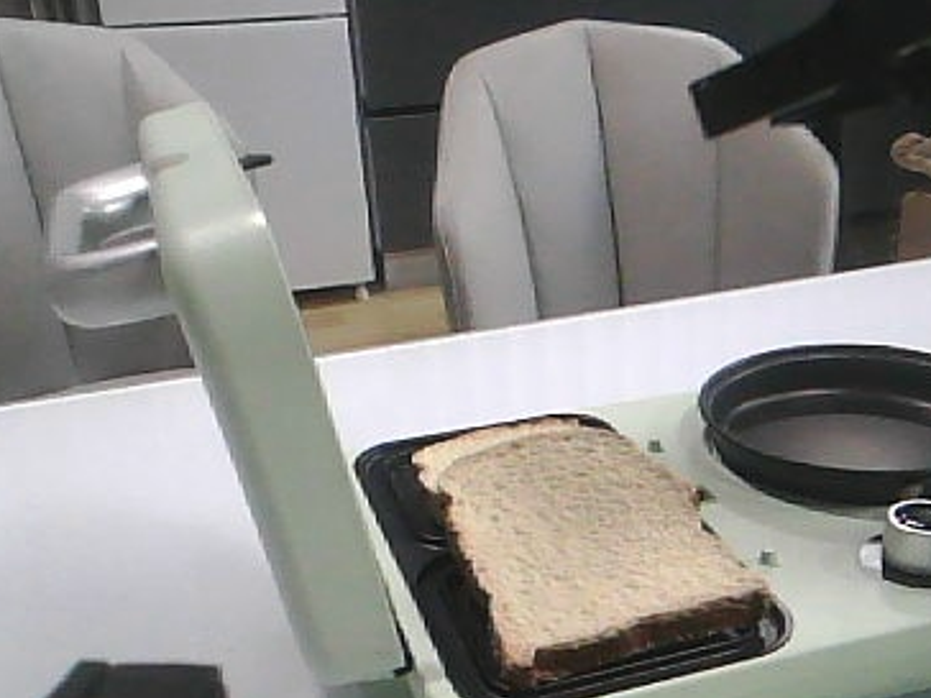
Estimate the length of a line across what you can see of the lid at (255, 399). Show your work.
Physical size ≈ 3.1 cm
Endpoints: (216, 414), (317, 378)
Size in pixels = sqrt((317 - 216)^2 + (414 - 378)^2) = 107 px
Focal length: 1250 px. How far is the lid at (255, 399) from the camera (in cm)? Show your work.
Distance = focal length * physical size / size in pixels = 1250 * 3.1 / 107 = 36.2 cm
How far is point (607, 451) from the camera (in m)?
0.559
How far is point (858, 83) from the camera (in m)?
0.412
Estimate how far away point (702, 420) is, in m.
0.669
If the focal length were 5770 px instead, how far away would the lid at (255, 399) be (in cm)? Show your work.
Distance = focal length * physical size / size in pixels = 5770 * 3.1 / 107 = 167.2 cm
